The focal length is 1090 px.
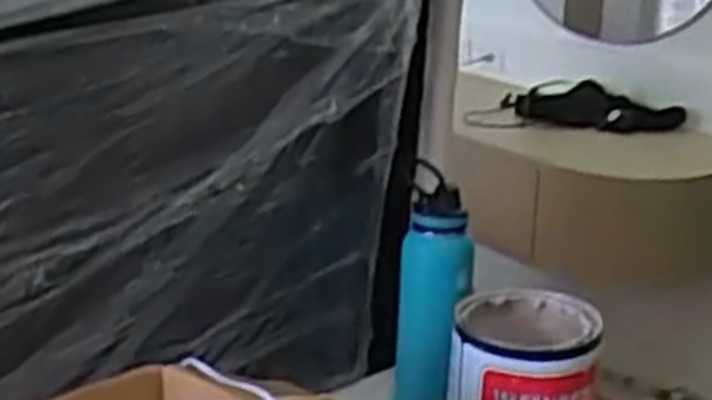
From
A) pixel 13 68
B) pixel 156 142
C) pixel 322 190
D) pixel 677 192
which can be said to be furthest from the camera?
pixel 677 192

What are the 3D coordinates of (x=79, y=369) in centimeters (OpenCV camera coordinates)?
(-29.6, 18.2, 117.5)

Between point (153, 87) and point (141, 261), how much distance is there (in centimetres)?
18.9

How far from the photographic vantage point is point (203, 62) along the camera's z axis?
1.129m

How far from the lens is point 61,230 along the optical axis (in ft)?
3.538

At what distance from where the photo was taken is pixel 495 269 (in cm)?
240.6

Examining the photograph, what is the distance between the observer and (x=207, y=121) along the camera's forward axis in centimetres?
115.4

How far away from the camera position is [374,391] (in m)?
1.465

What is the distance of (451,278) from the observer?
4.374 ft

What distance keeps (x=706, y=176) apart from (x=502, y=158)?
582 mm

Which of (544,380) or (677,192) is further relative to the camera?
(677,192)

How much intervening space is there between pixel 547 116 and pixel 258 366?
1681mm

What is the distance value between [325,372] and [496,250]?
3.401ft

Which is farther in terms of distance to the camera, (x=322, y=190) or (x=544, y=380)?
(x=322, y=190)

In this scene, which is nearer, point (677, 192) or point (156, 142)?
point (156, 142)

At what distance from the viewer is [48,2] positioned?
97.6 centimetres

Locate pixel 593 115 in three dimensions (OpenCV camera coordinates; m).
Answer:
(0.630, -0.225, 2.888)

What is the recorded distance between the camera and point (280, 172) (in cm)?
125.5

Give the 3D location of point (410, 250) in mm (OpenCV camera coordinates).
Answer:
(67, 63, 1352)

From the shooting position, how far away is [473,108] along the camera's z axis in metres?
2.842

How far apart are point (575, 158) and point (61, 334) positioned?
1533mm

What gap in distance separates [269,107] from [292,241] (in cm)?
19.0

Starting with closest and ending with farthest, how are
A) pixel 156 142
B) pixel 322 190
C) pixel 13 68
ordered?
pixel 13 68
pixel 156 142
pixel 322 190
